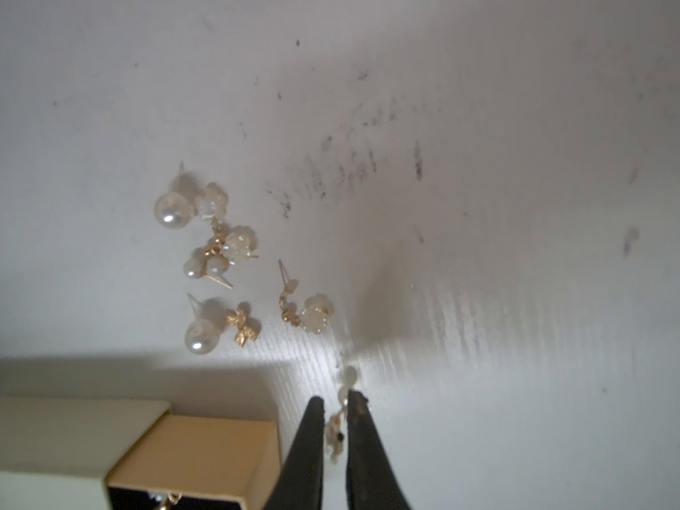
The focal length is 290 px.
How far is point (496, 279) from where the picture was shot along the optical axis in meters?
0.111

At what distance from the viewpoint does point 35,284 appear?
119 millimetres

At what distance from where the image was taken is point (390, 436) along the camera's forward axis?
0.413 ft

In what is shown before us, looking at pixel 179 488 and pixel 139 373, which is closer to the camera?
pixel 179 488

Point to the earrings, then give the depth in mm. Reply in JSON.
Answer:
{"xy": [220, 260], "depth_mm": 111}

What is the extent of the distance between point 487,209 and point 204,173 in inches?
4.17

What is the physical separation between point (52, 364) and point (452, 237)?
18.5cm

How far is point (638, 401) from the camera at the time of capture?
0.118 metres

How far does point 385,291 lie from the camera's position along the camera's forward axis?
11.3 cm

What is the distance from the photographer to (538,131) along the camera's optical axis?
10.1 cm

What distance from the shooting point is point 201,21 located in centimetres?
9.7

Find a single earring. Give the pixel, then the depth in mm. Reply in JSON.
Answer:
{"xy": [336, 432], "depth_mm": 125}

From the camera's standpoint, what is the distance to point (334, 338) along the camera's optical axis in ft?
0.389

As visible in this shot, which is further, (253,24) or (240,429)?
(240,429)

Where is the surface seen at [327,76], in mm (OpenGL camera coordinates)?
(-5, 58, -99)

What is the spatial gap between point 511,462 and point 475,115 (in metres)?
0.131

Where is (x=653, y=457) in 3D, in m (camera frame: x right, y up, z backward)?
(0.125, -0.076, -0.122)

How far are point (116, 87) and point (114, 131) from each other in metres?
0.015
